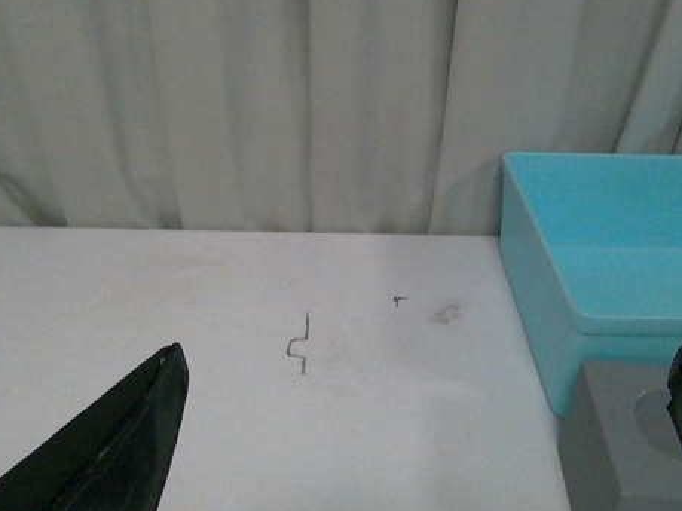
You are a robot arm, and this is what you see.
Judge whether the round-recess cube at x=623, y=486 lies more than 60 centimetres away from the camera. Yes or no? No
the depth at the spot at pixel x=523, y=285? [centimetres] Approximately 48 centimetres
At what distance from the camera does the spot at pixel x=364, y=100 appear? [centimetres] Approximately 52 centimetres
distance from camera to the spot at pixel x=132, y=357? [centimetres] Approximately 47 centimetres
